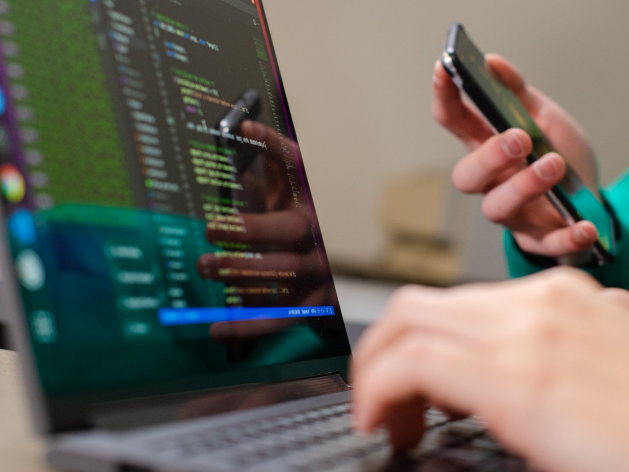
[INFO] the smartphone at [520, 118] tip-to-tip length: 5.7 in
